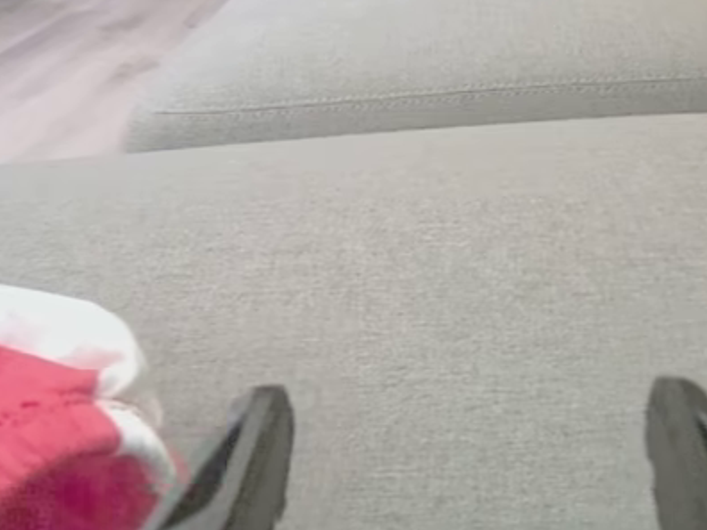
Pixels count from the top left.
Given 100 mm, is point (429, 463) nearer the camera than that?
no

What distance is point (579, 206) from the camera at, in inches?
14.0 in

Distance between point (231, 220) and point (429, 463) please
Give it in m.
0.180 m

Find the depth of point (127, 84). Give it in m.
2.090 m

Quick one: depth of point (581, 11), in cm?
74.2 cm

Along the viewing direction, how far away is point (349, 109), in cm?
70.3 cm

